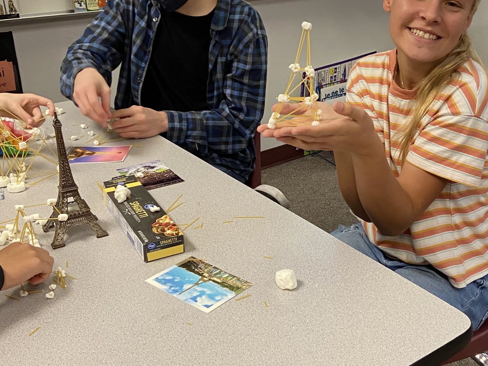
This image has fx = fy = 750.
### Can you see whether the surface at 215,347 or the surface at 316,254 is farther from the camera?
The surface at 316,254.

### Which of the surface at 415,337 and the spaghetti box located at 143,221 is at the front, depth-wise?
The surface at 415,337.

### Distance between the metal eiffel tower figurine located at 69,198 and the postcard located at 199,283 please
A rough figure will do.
About 34 cm.

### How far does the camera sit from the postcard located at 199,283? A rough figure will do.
About 118 cm.

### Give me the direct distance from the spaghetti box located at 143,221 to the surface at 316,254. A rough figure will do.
About 31 cm.

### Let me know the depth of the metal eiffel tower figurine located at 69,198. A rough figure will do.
About 135 cm.

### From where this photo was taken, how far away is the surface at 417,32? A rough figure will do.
About 143 cm.

